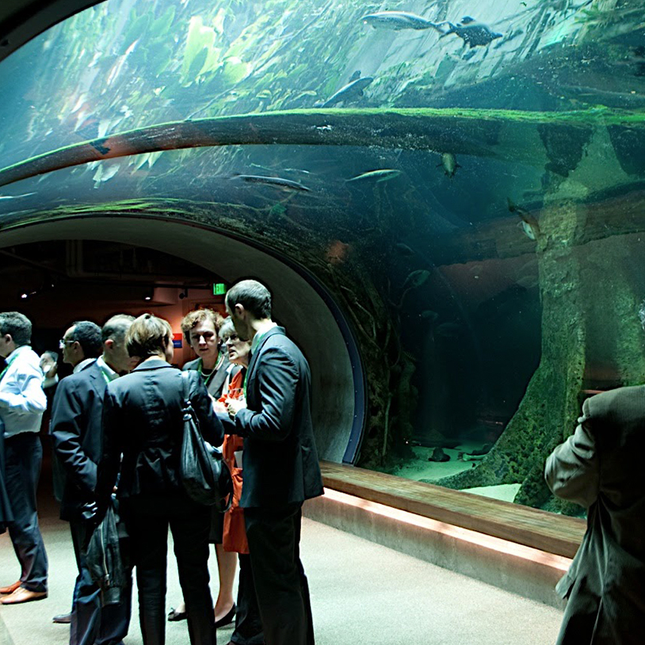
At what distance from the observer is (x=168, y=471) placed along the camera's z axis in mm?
3741

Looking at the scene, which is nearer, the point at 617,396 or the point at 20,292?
the point at 617,396

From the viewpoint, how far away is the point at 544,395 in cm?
1041

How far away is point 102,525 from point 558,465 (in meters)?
2.37

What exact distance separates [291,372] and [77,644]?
196 cm

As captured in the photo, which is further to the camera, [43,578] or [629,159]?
[629,159]

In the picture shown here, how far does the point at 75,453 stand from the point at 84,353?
2.58ft

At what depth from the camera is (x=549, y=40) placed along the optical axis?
6448mm

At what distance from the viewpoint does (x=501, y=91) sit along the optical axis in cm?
732

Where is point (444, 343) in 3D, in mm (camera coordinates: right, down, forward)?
(1847, 318, 11914)

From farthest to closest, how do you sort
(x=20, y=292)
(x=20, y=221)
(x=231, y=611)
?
1. (x=20, y=292)
2. (x=20, y=221)
3. (x=231, y=611)

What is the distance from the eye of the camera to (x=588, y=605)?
2.26m

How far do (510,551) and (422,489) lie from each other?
2.43 metres

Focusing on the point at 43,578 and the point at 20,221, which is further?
the point at 20,221

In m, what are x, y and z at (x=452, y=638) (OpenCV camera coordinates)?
(0.84, 2.03, 5.04)

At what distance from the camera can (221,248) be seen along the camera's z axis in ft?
40.8

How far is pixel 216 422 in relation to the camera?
3.90 m

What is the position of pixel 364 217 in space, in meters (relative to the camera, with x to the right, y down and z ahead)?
(0.57, -1.41, 10.62)

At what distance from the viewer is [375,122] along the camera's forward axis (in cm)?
794

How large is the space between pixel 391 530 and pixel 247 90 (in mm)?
4331

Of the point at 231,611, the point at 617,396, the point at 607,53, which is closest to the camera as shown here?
the point at 617,396

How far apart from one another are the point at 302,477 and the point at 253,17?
3427 mm

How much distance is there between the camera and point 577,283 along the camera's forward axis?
9600mm
